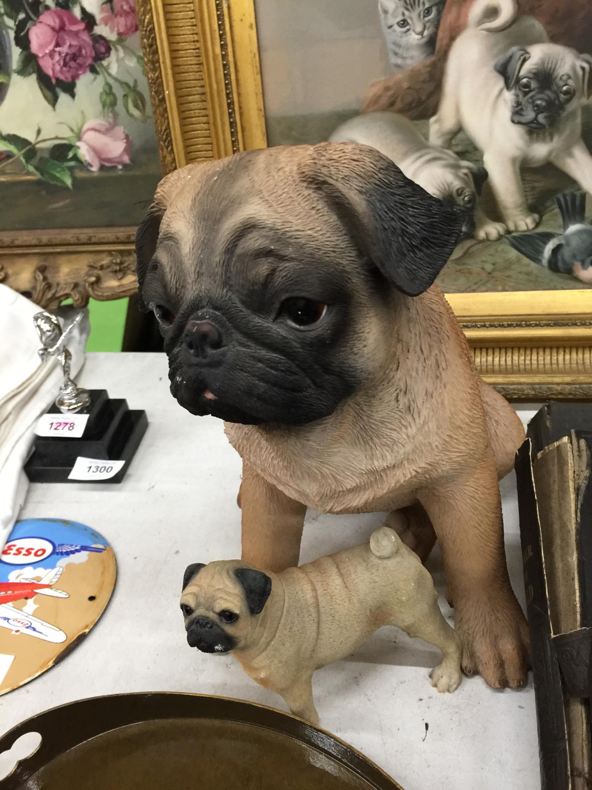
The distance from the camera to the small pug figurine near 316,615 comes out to 571 mm.
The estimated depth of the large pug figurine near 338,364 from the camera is 499 mm.
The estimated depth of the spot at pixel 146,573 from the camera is 744 mm.
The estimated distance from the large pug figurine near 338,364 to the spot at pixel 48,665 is 313 mm.
